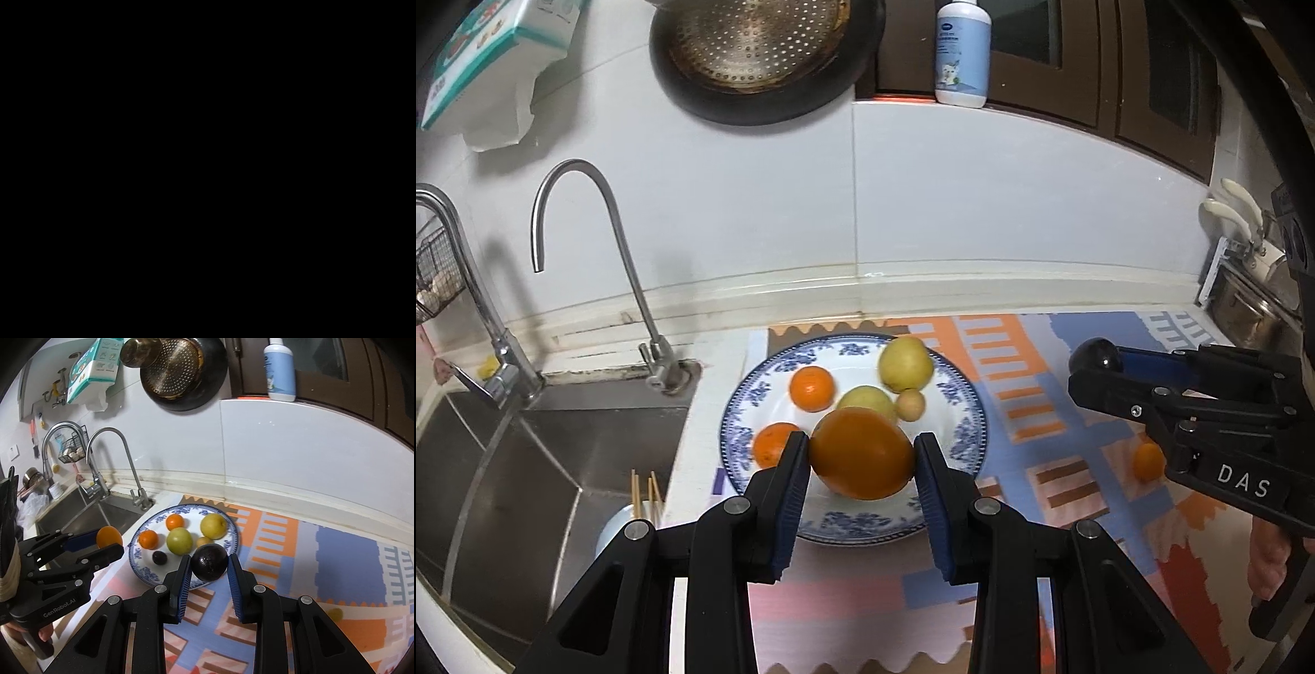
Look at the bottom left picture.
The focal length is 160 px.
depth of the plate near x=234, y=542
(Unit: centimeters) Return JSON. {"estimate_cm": 27.9}
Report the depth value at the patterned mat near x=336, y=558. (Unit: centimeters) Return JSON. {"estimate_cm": 22.8}
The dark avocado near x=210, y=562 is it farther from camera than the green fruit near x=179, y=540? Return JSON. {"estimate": false}
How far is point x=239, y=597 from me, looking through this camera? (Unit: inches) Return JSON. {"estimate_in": 2.8}
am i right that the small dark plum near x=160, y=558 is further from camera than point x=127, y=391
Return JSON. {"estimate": false}
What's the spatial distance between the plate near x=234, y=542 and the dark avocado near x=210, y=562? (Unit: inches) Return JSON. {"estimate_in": 7.0}
